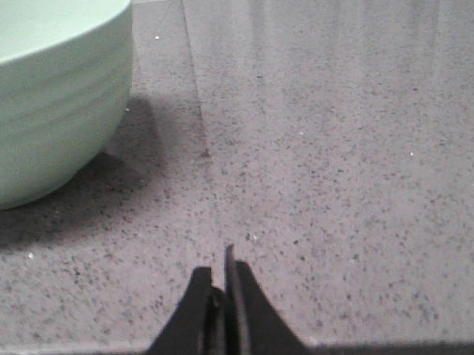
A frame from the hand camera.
**where's the bowl @ column 23, row 71 from the tool tip, lateral vertical and depth
Answer in centimeters. Answer in a sentence.**
Head 8.4 centimeters left, 4.2 centimeters up and 10.1 centimeters forward.

